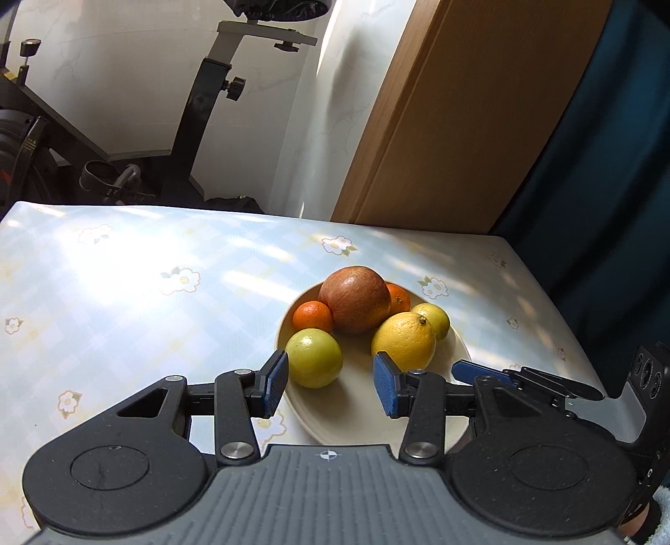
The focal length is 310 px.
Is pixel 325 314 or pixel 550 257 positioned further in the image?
pixel 550 257

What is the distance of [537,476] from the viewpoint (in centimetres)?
4.4

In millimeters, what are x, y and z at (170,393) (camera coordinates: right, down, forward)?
(-48, 33, 82)

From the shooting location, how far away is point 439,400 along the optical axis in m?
0.083

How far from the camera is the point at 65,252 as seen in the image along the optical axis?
0.850 ft

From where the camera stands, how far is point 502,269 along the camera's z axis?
19.19 inches

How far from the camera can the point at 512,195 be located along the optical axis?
1.680ft

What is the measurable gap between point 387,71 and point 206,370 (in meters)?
0.421

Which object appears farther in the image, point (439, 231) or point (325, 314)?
point (439, 231)

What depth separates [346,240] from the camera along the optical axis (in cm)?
41.1

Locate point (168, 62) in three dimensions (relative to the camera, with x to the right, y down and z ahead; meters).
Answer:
(-0.446, -0.612, 0.621)

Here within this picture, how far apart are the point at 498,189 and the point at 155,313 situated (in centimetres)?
55.9

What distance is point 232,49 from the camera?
46.8cm

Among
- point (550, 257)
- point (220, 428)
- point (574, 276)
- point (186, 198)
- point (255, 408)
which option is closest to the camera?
point (220, 428)

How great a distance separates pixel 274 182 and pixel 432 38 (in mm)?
825

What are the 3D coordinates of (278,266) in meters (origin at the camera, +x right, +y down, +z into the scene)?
(-0.056, -0.018, 0.342)

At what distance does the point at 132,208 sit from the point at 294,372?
0.306 m

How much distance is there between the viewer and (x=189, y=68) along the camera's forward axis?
25.88 inches

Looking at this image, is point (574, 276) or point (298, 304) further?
point (574, 276)

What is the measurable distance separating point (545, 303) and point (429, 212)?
0.272 m

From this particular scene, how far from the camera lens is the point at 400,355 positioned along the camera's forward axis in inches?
9.63

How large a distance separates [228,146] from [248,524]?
1.020 m

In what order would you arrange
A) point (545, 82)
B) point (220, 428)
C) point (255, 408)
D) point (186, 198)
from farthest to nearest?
1. point (186, 198)
2. point (545, 82)
3. point (255, 408)
4. point (220, 428)
